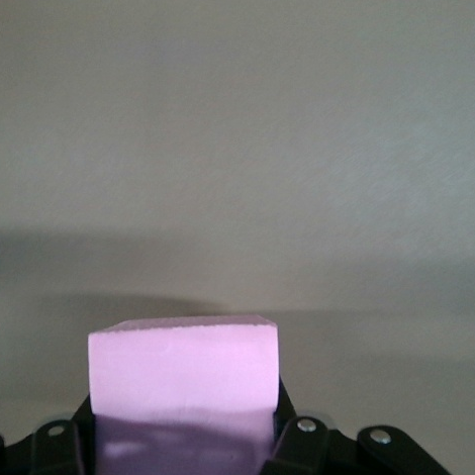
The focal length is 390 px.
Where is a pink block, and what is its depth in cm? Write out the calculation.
Position in the image: (185, 387)
Endpoints: (92, 404), (277, 398)
Size in the image = √((277 - 92)² + (404 - 398)²) = 185 px
Real size ≈ 5.7 cm
Depth = focal length × real size / size in the image = 390 × 5.7 / 185 = 12.0 cm
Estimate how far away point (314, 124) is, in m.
0.21
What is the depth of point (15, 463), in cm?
10.4
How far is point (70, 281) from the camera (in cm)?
22.6
